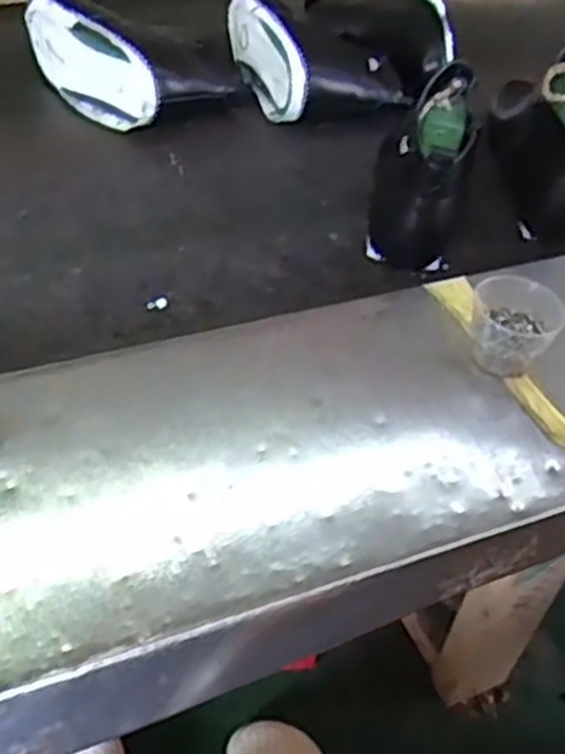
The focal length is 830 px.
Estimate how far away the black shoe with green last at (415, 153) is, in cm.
76.5
